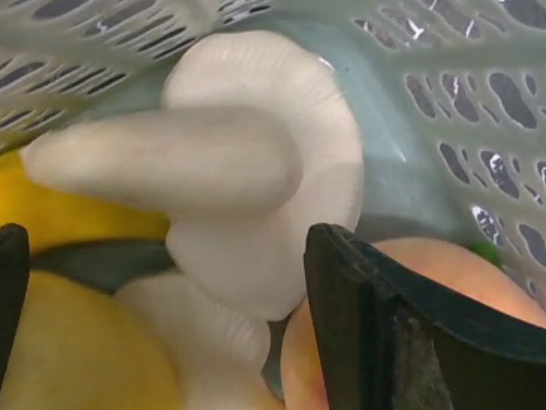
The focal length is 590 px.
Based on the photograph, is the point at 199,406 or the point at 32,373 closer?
the point at 32,373

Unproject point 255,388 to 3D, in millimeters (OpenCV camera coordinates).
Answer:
(-5, 51, 167)

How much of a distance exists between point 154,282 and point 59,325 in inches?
1.53

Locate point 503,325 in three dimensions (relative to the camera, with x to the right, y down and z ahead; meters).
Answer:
(0.031, 0.016, 0.086)

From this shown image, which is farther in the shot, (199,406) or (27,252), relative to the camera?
(199,406)

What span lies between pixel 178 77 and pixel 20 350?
0.08 meters

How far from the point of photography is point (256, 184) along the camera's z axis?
15.0 centimetres

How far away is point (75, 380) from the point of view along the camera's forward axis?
0.13 metres

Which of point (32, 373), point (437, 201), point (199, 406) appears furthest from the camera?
point (437, 201)

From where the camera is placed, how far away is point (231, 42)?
155 mm

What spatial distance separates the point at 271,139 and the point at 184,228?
0.03m

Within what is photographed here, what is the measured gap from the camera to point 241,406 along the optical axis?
0.541 feet

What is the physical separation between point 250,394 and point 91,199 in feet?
0.23

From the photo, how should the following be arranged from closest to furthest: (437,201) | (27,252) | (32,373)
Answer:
(32,373) < (27,252) < (437,201)

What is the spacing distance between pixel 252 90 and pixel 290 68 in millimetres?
13

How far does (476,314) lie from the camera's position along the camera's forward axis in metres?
0.09

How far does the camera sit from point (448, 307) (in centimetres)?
9.4

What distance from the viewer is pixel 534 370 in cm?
5.9

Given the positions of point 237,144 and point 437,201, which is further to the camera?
point 437,201

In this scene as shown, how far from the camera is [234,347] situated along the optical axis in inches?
6.54

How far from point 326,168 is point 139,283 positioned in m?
0.06

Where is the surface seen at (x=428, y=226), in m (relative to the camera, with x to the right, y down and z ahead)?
(0.049, 0.007, 0.195)

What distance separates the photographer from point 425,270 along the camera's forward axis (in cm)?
15.7
